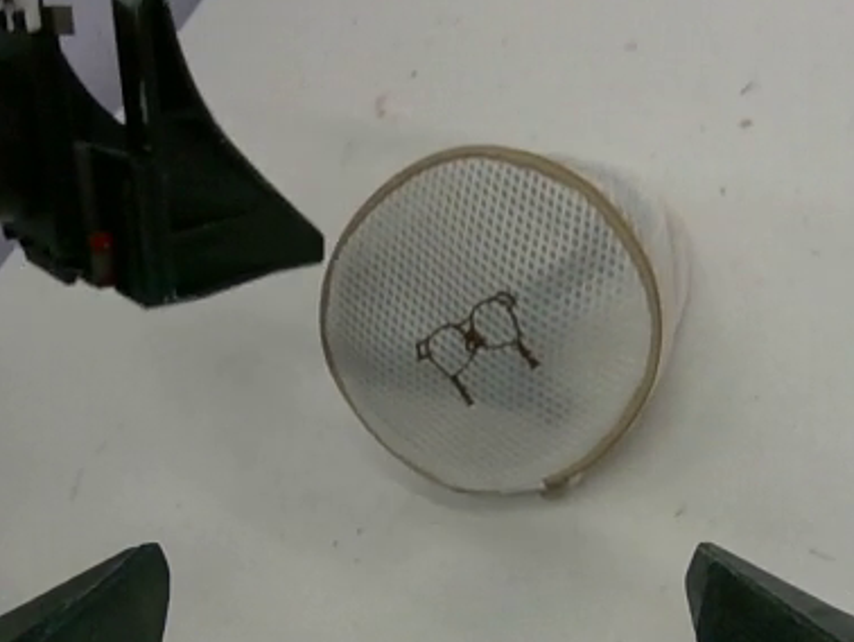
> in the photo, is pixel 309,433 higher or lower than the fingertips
higher
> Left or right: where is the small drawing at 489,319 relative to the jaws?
right
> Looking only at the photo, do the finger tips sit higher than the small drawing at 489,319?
no
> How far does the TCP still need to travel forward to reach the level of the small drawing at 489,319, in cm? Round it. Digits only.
21
